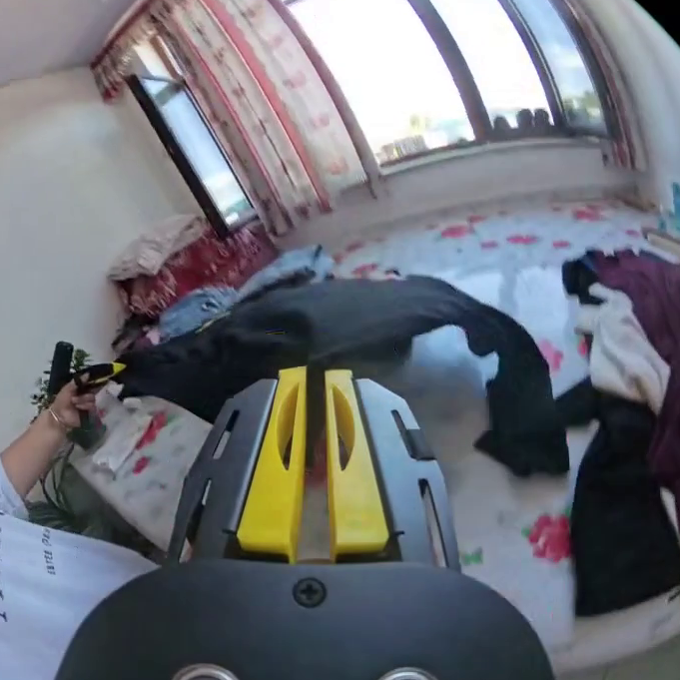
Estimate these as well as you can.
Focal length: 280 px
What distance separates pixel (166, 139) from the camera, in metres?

Approximately 1.376 metres.

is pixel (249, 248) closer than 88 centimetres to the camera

No

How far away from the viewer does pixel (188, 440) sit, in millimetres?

Approximately 759 millimetres.

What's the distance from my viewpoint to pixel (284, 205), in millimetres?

Looks like 1882 millimetres.

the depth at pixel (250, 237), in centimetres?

203.2 centimetres or so.

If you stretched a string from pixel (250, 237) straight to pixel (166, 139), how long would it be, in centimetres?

About 96.4 centimetres, straight-line.

